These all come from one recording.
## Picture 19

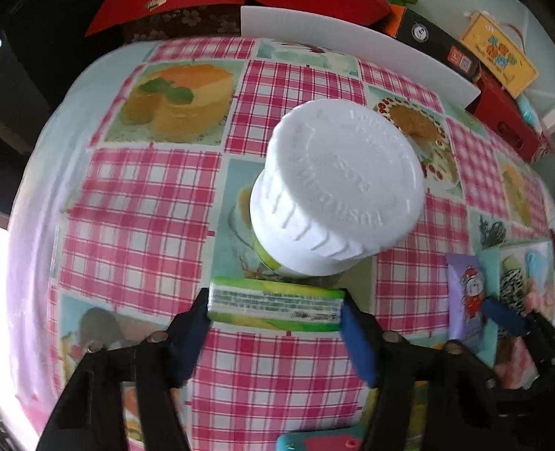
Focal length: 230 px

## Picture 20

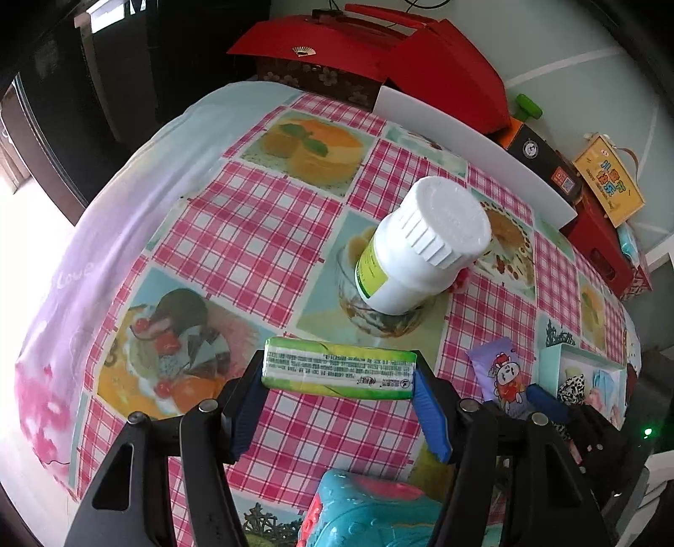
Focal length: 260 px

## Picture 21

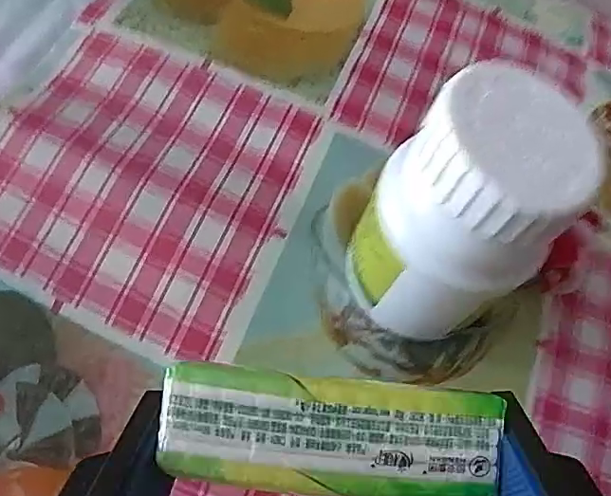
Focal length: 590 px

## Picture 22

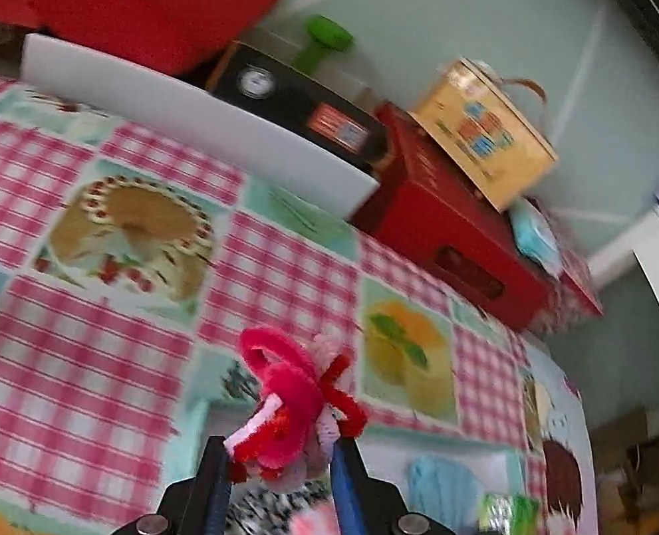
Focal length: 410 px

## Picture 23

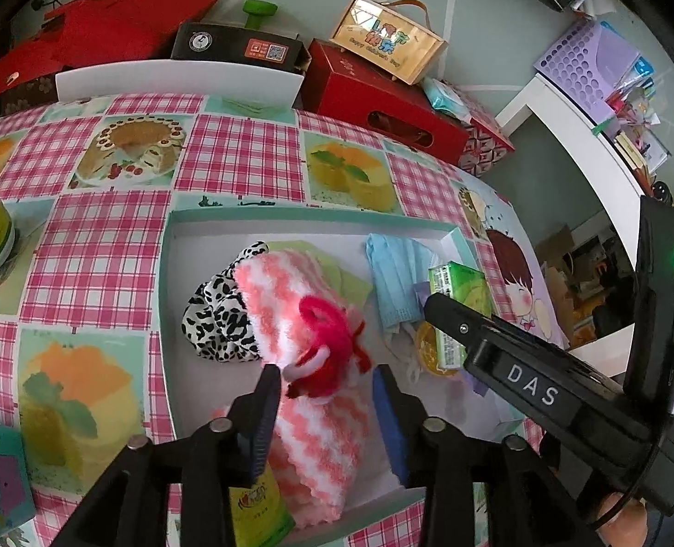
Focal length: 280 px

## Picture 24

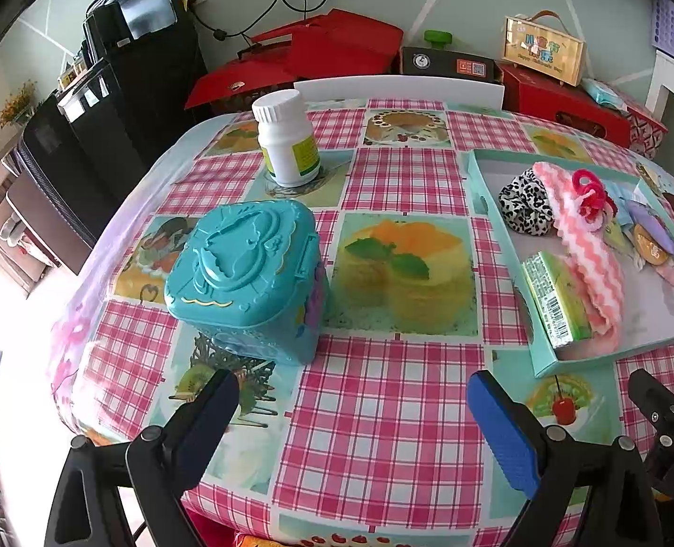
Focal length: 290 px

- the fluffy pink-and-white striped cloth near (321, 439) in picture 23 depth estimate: 13.0cm
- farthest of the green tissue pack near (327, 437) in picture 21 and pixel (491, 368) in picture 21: Pixel (491, 368) in picture 21
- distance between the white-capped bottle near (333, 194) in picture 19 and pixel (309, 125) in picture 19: 2.1cm
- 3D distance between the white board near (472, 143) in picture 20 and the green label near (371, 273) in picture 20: 31.5cm
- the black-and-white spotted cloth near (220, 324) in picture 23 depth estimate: 13.9cm
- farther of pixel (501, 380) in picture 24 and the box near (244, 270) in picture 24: Pixel (501, 380) in picture 24
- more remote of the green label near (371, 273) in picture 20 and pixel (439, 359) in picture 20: Pixel (439, 359) in picture 20
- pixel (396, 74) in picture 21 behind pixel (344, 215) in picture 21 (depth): 3.6cm
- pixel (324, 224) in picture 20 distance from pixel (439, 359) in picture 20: 14.6cm
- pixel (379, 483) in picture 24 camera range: 13.1cm
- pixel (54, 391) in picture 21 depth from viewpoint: 18.5cm
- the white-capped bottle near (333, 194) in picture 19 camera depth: 5.4cm
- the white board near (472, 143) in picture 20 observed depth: 30.6cm
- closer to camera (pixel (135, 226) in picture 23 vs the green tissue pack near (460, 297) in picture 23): The green tissue pack near (460, 297) in picture 23
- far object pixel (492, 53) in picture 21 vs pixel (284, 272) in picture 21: Pixel (492, 53) in picture 21
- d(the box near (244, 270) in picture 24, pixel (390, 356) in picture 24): 10.9cm
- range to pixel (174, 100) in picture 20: 36.8cm
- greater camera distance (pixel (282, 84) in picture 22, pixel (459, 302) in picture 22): Pixel (459, 302) in picture 22
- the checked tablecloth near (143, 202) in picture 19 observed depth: 14.4cm
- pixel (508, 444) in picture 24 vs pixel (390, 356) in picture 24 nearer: Pixel (508, 444) in picture 24
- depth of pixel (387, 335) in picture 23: 22.2cm
